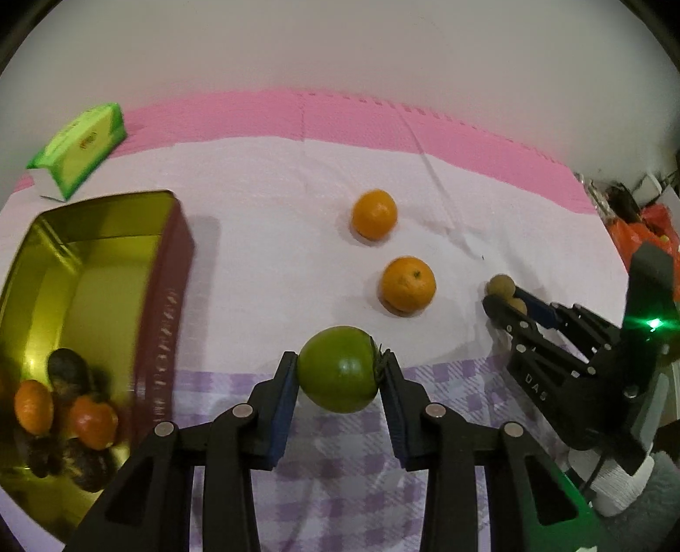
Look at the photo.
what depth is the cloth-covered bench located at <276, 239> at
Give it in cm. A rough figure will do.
About 20 cm from the camera.
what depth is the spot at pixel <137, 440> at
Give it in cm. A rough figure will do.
About 8 cm from the camera.
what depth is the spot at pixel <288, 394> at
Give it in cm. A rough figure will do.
About 9 cm from the camera.
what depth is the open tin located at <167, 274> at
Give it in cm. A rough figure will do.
About 13 cm from the camera.
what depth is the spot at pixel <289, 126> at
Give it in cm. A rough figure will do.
About 29 cm from the camera.
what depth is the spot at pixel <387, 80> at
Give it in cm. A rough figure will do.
About 33 cm from the camera.
